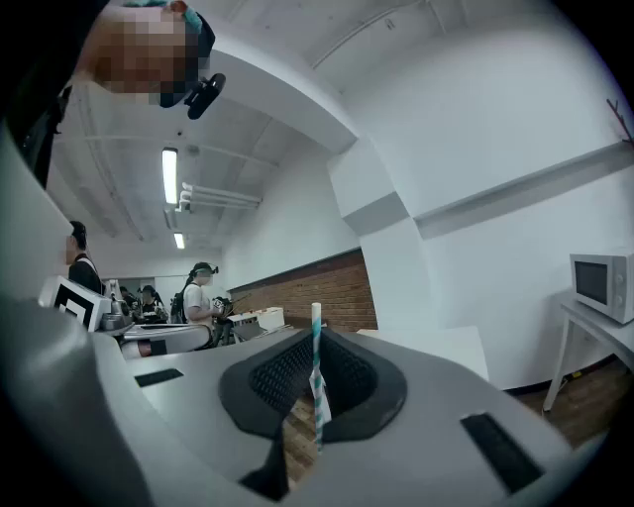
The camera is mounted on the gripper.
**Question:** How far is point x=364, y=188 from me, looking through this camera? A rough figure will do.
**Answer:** 0.9 metres.

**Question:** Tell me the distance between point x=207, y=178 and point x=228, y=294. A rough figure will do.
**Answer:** 4.1 metres.

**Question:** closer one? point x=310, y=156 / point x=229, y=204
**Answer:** Point x=310, y=156.

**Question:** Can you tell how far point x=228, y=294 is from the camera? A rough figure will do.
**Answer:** 4.7 metres.

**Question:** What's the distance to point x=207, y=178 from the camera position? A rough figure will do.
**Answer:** 2.1 metres.

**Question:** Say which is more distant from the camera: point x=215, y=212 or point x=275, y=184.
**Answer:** Point x=215, y=212.

